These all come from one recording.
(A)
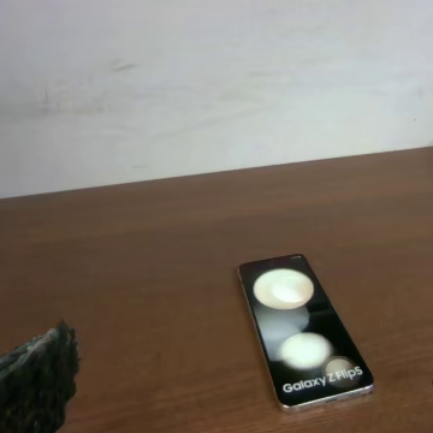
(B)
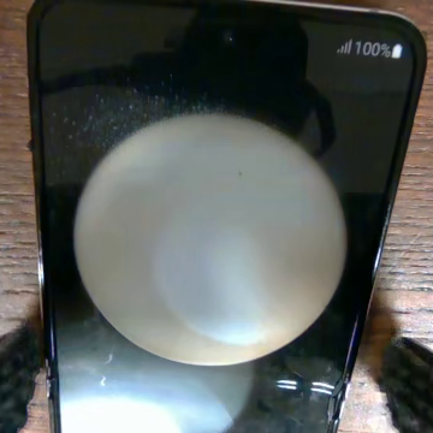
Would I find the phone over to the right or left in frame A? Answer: Right.
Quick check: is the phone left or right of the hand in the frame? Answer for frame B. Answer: Right.
